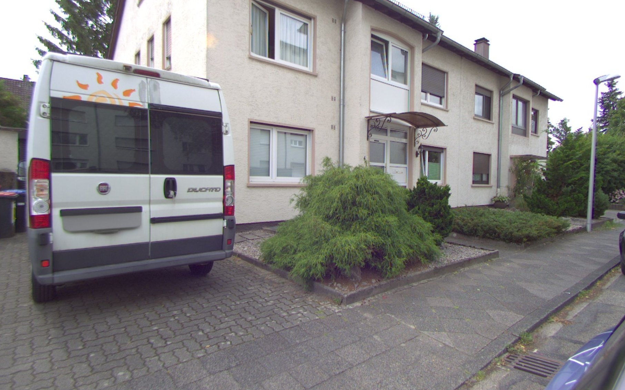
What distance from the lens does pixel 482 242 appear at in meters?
7.89

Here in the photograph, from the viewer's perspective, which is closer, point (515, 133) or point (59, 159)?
point (59, 159)

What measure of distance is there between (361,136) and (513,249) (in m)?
4.27

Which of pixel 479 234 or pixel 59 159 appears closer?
pixel 59 159

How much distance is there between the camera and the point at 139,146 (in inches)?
139

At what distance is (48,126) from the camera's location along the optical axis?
3.05 m

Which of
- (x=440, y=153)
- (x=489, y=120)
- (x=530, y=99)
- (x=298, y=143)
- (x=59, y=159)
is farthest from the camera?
(x=530, y=99)

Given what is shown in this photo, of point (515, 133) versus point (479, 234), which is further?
point (515, 133)

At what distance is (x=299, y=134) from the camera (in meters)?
10.6

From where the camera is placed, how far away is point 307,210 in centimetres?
520

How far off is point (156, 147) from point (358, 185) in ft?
8.62

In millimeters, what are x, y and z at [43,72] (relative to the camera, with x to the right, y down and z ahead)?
(-2405, -1057, 2993)

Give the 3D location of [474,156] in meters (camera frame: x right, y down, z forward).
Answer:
(6.76, -1.54, 14.41)

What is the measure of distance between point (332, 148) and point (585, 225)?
7934 mm

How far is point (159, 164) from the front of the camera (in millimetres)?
3617

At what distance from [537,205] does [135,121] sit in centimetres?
1343

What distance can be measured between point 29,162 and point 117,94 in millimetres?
983

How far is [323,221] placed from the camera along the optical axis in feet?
14.8

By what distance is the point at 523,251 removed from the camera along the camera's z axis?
278 inches

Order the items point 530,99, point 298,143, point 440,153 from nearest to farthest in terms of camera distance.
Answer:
point 298,143
point 440,153
point 530,99

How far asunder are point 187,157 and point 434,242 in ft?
14.7

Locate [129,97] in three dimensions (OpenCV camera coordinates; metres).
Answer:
(-1.90, -0.97, 3.50)

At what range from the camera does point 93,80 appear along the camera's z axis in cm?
331
